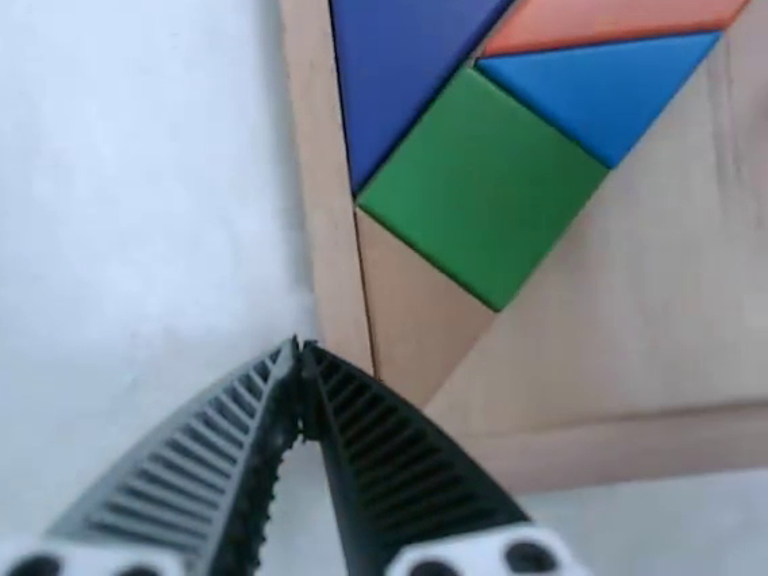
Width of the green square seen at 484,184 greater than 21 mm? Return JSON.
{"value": true}
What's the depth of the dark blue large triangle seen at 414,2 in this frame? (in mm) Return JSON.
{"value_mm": 126}
